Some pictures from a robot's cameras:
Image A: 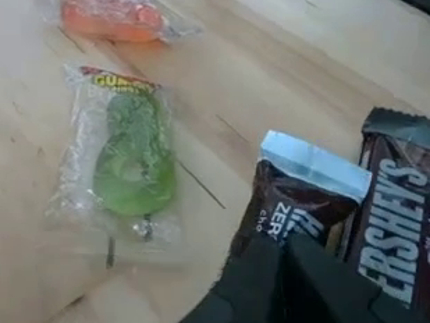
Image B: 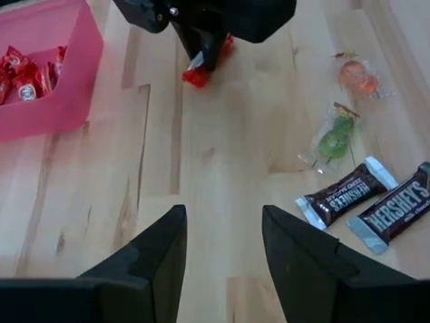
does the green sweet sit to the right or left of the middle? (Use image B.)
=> right
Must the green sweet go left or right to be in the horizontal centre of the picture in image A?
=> right
